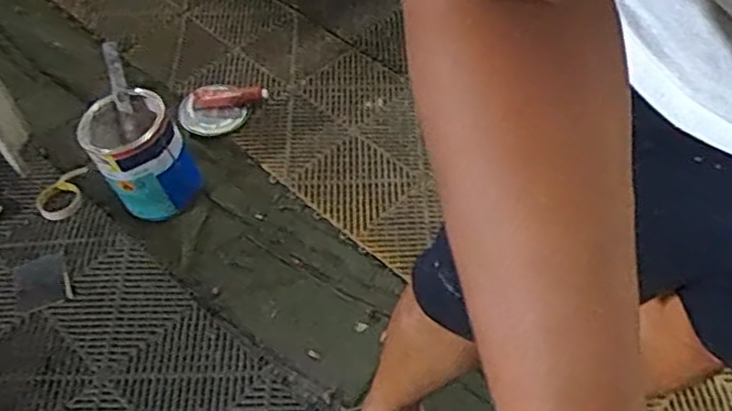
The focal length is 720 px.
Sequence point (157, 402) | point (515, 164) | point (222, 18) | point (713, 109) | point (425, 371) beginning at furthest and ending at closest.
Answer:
point (222, 18) > point (157, 402) > point (425, 371) > point (713, 109) > point (515, 164)

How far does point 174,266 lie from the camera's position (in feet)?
4.456

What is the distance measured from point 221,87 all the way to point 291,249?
1.517 ft

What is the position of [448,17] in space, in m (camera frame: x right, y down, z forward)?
(0.033, -0.076, 0.288)

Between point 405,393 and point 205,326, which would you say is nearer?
point 405,393

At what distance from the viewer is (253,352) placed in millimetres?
1243

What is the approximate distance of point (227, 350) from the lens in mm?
1245

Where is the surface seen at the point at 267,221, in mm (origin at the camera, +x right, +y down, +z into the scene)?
(-198, 32, 1428)

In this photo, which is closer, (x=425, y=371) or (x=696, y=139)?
(x=696, y=139)

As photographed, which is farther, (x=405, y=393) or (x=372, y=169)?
(x=372, y=169)

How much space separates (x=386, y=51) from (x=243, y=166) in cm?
47.0

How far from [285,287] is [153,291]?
0.244 m

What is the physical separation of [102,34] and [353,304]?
115.0 centimetres

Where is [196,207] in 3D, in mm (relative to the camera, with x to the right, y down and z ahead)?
(-339, 3, 1429)

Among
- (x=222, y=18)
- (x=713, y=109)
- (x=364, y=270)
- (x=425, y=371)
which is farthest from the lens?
(x=222, y=18)

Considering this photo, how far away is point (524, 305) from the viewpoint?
0.911 ft

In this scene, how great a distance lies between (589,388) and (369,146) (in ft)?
4.268

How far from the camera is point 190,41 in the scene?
5.589 ft

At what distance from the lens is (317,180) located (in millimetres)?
1492

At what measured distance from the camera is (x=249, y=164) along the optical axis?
4.961 feet

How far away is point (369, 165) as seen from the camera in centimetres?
150.8

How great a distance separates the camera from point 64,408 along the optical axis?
1172 mm

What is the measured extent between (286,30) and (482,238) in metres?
1.608
